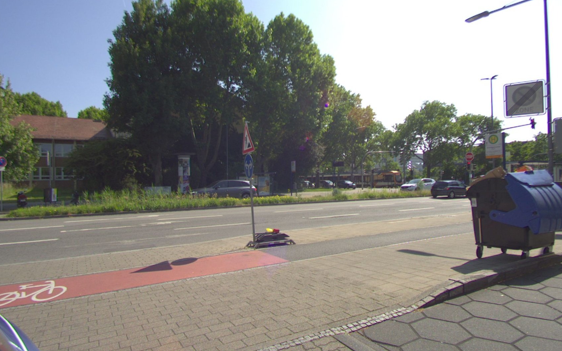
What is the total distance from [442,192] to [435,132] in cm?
4731

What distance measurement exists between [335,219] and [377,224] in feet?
8.74

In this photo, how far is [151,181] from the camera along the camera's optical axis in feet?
123

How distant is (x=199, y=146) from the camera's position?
37.8 m

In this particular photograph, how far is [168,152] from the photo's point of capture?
35329mm

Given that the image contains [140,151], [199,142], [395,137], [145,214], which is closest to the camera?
[145,214]

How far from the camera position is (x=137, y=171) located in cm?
3627

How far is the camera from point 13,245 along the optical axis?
9057 millimetres

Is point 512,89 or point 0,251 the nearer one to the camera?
point 0,251

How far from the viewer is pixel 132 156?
36.4 m

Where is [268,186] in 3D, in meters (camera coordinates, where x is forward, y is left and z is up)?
(33.05, 1.24, -1.08)

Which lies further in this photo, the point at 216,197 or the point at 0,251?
the point at 216,197

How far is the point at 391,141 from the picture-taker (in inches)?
2933

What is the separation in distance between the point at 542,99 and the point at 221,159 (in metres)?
37.0

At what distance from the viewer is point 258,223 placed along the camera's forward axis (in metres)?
12.7

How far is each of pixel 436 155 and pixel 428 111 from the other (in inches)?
494

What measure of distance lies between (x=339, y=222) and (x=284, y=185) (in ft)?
104

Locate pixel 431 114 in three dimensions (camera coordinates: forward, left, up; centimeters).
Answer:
(7416, -3364, 1323)

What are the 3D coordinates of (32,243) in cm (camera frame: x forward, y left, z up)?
(933, 696, -186)

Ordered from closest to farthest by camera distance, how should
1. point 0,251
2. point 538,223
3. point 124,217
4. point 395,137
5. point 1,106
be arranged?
point 538,223 → point 0,251 → point 124,217 → point 1,106 → point 395,137

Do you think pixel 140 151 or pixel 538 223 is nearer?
pixel 538 223

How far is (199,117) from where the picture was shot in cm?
3817

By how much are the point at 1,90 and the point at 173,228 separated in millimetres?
17612
